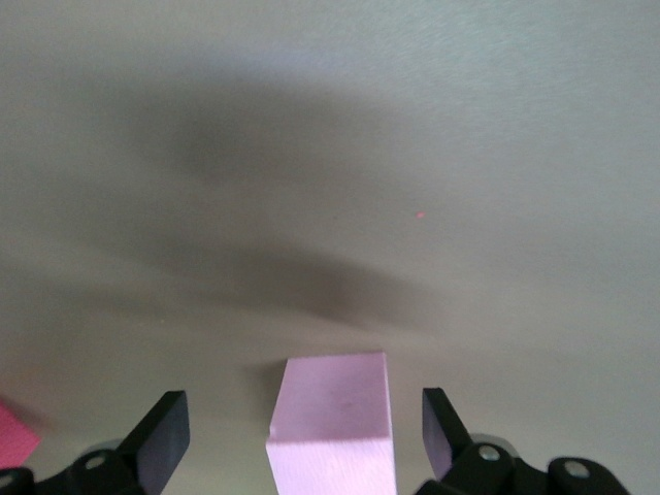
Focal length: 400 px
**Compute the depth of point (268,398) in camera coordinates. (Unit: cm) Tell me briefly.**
Along the camera's viewing axis, point (268,398) is 25.4 centimetres out.

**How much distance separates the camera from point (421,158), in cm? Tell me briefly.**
Point (421,158) appears at a camera distance of 18.8 centimetres.

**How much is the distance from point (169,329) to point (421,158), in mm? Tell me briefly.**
Measured in 3D, the distance from point (169,329) to point (421,158) is 173 millimetres.

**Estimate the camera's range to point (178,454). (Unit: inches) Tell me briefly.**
The distance between the lens and point (178,454) is 5.5 inches.

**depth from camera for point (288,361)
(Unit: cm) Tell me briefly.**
The z-distance from the camera to point (288,361) is 23.9 centimetres.

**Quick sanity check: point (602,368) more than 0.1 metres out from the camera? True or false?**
true

